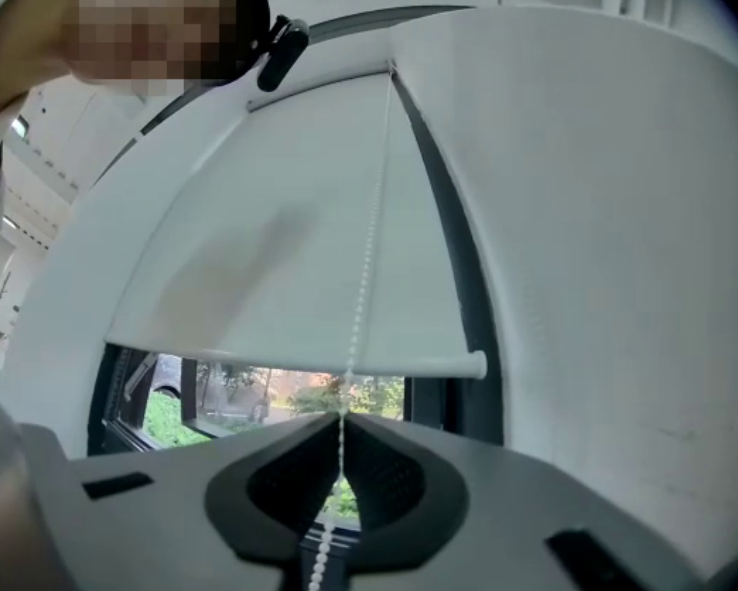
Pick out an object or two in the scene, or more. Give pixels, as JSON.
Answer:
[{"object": "bead chain", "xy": [369, 276]}]

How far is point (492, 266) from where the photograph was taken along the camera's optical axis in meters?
0.201

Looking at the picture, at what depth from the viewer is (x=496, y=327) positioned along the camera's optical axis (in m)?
0.191

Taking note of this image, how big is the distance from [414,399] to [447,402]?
0.036 m

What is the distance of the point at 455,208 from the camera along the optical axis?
0.275m

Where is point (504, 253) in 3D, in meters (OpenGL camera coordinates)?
(0.121, 0.038, -0.177)

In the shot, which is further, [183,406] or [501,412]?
[183,406]

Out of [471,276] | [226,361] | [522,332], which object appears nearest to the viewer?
[522,332]

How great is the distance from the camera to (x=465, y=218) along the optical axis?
0.870ft

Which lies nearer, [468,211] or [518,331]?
[518,331]

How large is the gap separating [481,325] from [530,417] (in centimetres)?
9.7

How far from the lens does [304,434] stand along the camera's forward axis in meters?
0.075

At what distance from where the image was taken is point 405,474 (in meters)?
0.062

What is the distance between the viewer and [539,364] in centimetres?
12.0

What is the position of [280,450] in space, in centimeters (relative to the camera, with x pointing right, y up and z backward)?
(-3.0, -5.5, -6.0)

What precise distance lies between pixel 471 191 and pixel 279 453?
30.0 centimetres

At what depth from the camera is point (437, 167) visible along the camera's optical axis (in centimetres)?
32.3
